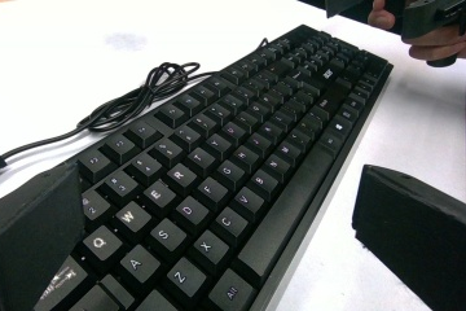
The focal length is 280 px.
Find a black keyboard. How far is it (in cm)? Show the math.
Location: (207, 182)
Endpoints: (113, 133), (303, 233)
Size in the image = √((303 − 113)² + (233 − 133)²) = 215 px
Physical size ≈ 12.8 cm
Distance = focal length × physical size ÷ size in the image = 280 × 12.8 ÷ 215 = 16.7 cm
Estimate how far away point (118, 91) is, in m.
0.245
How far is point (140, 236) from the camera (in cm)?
13.6
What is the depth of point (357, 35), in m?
0.427
